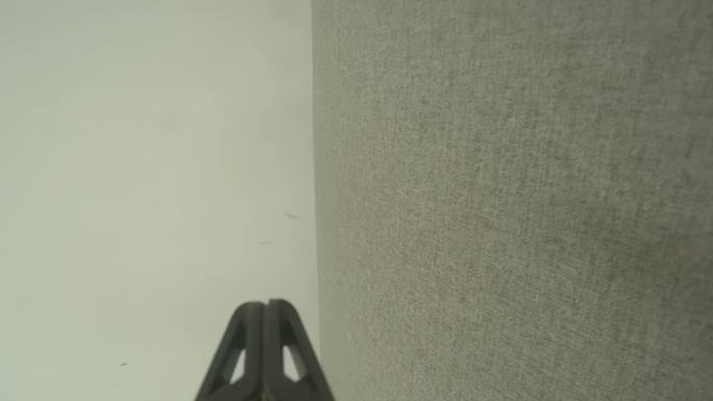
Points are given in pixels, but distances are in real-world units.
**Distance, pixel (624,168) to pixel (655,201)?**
Best guess: 0.011 m.

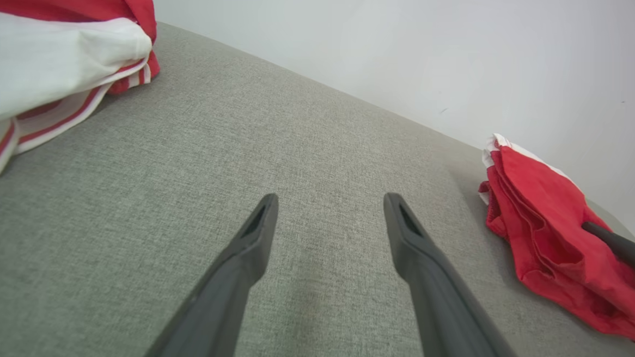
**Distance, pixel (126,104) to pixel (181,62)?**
Best guess: 0.100 m.

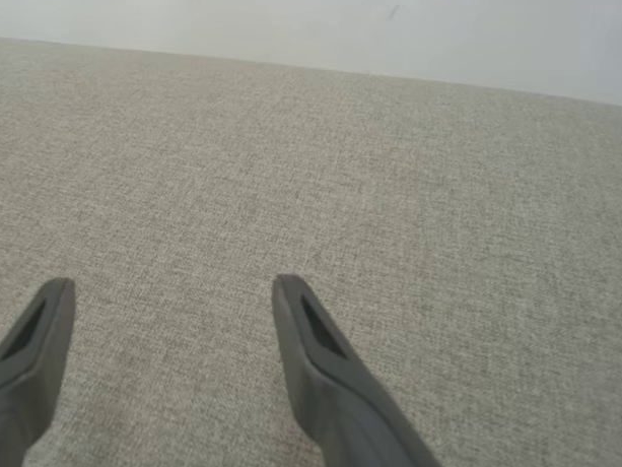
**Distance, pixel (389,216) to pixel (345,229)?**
Best guess: 0.019 m.

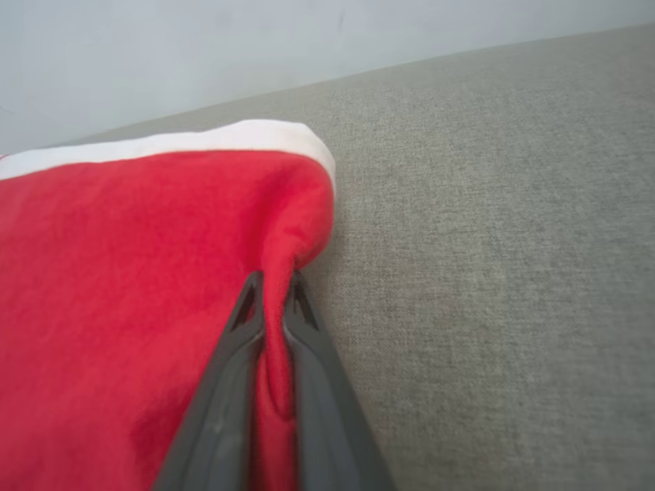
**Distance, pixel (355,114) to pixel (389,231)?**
Best guess: 0.101 m.

